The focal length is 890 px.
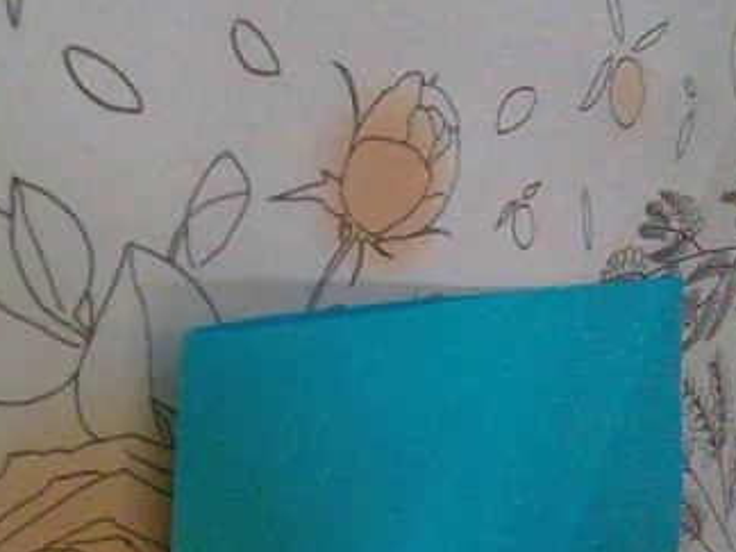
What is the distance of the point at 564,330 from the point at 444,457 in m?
0.026

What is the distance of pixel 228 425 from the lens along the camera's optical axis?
7.9 cm

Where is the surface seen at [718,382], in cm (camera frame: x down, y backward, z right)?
(1.9, -16.1, 6.2)

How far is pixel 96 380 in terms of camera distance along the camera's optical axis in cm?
7.1

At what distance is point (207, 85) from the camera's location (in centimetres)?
7.7

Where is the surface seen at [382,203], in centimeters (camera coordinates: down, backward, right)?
(-0.7, -9.4, 0.1)

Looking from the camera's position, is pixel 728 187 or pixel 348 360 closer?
pixel 348 360

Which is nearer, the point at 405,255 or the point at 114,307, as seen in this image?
the point at 114,307

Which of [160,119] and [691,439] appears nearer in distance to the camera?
[160,119]

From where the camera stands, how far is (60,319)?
2.68 inches

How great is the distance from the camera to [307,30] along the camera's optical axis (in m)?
0.084

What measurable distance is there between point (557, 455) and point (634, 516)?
0.029m

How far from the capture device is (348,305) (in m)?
0.092

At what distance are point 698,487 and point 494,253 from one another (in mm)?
79

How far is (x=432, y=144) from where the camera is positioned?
99 mm

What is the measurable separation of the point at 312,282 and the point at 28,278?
3.0cm

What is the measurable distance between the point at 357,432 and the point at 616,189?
0.058m

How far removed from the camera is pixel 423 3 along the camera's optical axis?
0.096m

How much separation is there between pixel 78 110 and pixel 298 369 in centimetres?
3.1

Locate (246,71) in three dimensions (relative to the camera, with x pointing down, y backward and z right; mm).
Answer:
(-18, -80, -11)

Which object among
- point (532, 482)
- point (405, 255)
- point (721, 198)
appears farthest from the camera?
point (721, 198)

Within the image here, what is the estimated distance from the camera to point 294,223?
0.085 metres

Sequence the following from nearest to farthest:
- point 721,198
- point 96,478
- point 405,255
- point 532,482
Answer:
point 96,478 < point 405,255 < point 532,482 < point 721,198
